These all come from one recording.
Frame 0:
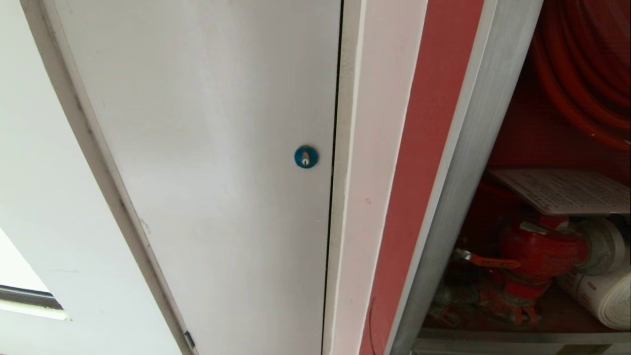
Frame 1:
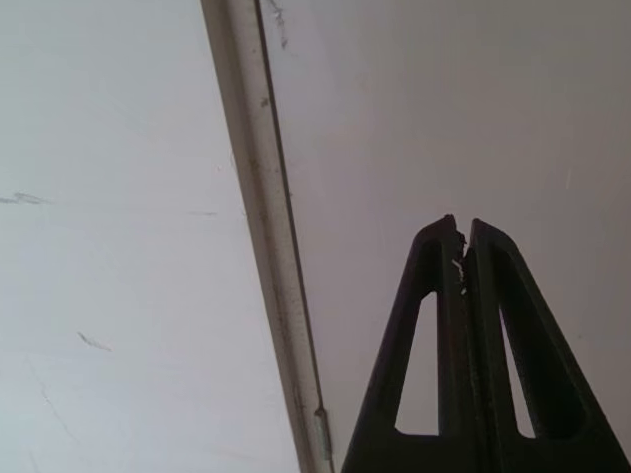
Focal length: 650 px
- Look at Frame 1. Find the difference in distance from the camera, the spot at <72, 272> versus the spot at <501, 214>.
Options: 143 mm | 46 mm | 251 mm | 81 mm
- 143 mm
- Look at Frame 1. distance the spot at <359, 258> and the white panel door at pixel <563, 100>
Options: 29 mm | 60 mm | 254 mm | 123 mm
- 254 mm
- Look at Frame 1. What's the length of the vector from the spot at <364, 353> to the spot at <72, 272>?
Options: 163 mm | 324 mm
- 324 mm
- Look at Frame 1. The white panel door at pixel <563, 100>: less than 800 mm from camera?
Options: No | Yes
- Yes
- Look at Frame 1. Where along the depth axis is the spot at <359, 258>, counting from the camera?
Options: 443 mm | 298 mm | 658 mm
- 658 mm
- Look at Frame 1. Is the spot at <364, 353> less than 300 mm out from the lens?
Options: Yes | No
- No
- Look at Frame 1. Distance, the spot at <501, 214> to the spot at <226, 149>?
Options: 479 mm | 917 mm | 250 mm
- 250 mm
